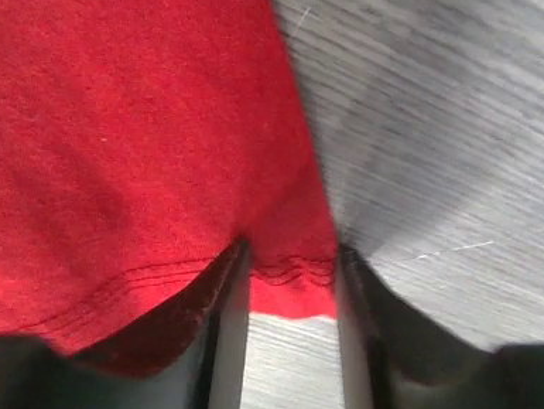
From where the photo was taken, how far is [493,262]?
0.467 feet

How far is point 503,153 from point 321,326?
0.087 meters

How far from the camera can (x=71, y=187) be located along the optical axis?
13.1 centimetres

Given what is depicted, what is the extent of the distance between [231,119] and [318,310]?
0.241 ft

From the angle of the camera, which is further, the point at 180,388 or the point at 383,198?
the point at 383,198

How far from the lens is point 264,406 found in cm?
23.2

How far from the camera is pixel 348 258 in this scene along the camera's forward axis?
12.9 cm

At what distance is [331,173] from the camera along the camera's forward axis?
12.6 cm

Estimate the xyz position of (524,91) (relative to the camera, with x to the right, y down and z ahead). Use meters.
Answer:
(0.049, -0.022, 0.103)

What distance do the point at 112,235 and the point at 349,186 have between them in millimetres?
62

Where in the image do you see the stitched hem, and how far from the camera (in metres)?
(130,279), 0.156 metres

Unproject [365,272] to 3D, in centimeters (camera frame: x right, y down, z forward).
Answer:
(2.0, 1.5, 11.9)

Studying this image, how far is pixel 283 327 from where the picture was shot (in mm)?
181

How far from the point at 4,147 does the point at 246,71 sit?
0.188 feet

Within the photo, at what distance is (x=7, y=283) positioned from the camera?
6.19 inches

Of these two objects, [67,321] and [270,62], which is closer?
[270,62]

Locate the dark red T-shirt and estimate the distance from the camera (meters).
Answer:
[60,62], 0.106 meters

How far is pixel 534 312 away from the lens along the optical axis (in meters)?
0.157

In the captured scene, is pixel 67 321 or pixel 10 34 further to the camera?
pixel 67 321

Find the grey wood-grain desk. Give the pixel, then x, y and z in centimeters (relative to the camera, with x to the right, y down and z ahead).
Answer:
(526, 62), at (4.7, -2.6, 9.8)
